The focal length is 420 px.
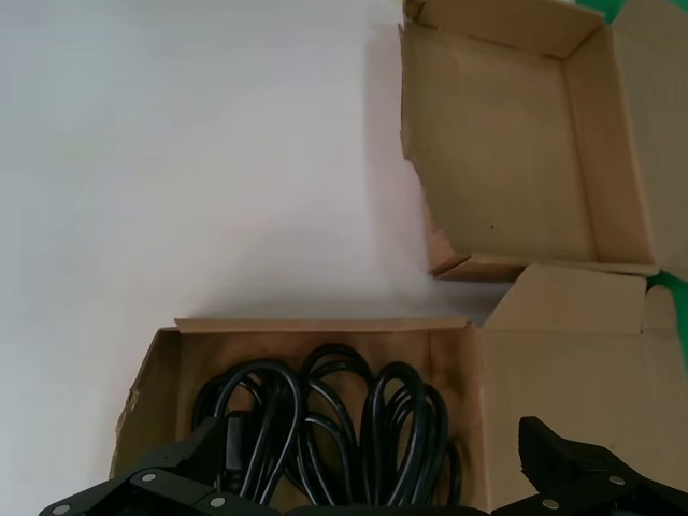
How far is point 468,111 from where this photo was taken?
1.242 feet

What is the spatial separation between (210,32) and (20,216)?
192 millimetres

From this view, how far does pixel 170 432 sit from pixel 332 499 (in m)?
0.105

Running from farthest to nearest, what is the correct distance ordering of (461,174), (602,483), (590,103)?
(590,103)
(461,174)
(602,483)

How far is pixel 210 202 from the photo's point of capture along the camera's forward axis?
29.7cm

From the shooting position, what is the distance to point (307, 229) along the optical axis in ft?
1.021

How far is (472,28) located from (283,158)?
0.227 meters

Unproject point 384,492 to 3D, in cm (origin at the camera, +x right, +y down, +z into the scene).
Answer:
(2.2, 13.5, 24.3)

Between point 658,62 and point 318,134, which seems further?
point 658,62

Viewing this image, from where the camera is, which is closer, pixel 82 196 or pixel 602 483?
pixel 602 483

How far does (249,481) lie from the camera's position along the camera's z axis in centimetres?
22.2

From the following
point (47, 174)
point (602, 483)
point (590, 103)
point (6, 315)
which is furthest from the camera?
point (590, 103)

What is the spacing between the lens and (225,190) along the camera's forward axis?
0.990ft

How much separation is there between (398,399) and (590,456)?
0.542 ft

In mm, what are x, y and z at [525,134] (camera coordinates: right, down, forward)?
(167, -117, 390)

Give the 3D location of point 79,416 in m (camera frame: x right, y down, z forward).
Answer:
(-0.156, 0.092, 0.244)

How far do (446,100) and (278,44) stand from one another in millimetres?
152

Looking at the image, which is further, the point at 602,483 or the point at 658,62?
the point at 658,62

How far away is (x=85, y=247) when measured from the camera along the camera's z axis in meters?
0.267

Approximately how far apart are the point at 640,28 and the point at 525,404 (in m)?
0.381

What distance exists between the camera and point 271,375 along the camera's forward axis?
0.245m

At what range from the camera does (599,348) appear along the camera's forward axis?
1.020 ft

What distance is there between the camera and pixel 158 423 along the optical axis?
233mm
